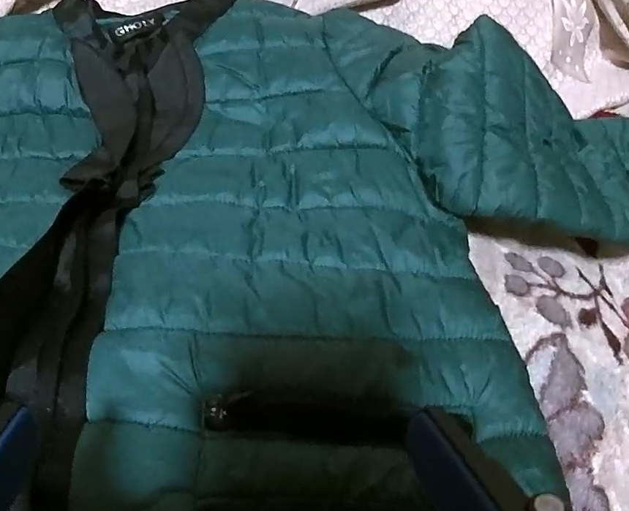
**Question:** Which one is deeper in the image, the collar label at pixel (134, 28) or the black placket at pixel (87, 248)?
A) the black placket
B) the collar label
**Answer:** B

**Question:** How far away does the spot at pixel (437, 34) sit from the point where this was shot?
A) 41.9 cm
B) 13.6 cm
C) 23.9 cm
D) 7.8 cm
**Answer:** A

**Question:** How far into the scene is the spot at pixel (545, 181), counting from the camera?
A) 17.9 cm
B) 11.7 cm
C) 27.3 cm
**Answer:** C

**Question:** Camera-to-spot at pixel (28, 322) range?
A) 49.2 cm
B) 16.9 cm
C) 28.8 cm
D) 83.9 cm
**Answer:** B

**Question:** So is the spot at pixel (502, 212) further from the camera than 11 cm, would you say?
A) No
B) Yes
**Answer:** B

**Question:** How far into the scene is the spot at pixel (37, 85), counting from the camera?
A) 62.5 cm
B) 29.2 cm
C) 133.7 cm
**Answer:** B

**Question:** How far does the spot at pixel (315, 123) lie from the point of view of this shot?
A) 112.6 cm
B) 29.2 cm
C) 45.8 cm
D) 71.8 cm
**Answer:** B

